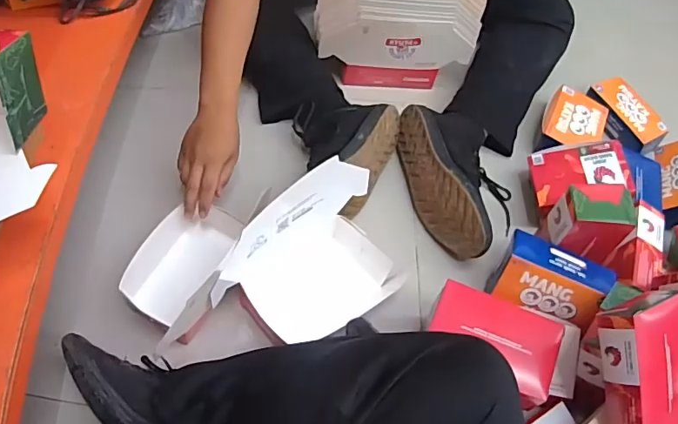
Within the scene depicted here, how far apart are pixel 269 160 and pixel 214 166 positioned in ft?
0.526

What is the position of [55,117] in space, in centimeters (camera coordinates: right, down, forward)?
(-39.2, -13.3, 66.6)

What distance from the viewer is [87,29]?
76.2 cm

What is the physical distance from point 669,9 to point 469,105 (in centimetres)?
130.6

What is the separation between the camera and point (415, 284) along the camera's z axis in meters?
0.784

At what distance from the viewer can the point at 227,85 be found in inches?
30.21

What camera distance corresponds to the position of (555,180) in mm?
838

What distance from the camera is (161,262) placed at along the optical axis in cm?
72.9

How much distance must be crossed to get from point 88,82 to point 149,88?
256 mm

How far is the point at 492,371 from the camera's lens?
484mm

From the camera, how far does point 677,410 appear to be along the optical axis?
51.3 cm

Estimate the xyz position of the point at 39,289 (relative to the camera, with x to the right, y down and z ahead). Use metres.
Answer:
(-0.336, 0.088, 0.535)

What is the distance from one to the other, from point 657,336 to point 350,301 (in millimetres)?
407

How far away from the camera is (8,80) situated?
0.439 metres

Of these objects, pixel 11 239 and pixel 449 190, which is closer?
pixel 11 239

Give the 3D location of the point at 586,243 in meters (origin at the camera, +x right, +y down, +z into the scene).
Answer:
(0.367, 0.046, 0.736)

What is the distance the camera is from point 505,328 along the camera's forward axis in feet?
2.087

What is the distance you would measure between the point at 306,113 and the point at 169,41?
0.384 m

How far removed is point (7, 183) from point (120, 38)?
0.375 meters
